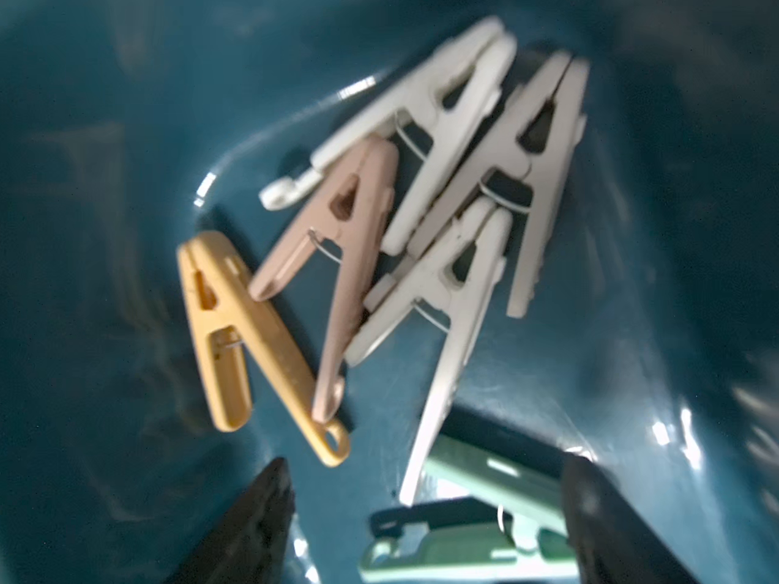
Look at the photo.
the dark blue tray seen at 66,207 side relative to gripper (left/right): left
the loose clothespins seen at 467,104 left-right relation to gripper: right
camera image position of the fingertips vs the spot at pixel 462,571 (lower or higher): higher
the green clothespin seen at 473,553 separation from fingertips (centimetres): 4.4
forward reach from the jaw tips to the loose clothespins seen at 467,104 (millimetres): 39
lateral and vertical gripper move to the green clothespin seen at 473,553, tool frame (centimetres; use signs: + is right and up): [1.5, -4.0]
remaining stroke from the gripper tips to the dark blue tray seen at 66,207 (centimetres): 3.5
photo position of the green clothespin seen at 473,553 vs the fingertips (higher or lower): lower
